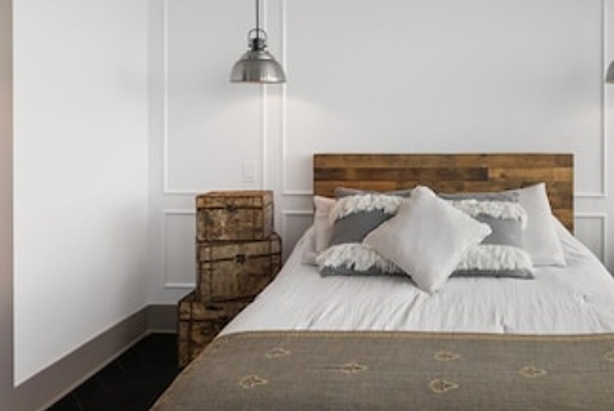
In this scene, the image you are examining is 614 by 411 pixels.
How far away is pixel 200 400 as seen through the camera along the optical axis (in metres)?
1.70

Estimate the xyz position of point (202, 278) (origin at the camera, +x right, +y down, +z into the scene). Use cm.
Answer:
(-57, 40, 356)

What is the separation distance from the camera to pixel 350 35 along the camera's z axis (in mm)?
3626

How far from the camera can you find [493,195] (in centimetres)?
312

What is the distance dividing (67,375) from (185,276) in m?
0.91

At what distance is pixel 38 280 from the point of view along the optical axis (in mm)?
3193

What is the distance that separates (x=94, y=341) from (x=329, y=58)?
2162mm

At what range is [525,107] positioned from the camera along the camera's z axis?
3.42 meters

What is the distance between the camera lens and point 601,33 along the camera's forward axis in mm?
3239

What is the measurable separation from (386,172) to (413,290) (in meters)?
1.22

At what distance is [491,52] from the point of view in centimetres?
342

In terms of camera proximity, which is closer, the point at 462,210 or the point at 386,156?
the point at 462,210

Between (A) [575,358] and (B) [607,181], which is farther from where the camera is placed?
(B) [607,181]

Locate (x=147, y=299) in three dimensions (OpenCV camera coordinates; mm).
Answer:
(-1015, 601, 4195)

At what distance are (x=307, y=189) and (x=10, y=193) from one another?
5.29 ft

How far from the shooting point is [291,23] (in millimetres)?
3701

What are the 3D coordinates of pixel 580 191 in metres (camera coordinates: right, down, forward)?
(1.75, -0.08, 3.40)

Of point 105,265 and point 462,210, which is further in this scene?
point 105,265

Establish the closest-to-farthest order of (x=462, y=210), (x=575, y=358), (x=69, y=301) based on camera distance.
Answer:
(x=575, y=358) → (x=462, y=210) → (x=69, y=301)

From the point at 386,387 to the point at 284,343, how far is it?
1.52 ft

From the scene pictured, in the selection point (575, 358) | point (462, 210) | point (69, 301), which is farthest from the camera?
point (69, 301)

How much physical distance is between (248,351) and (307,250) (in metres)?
1.28

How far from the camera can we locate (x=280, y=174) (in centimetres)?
386
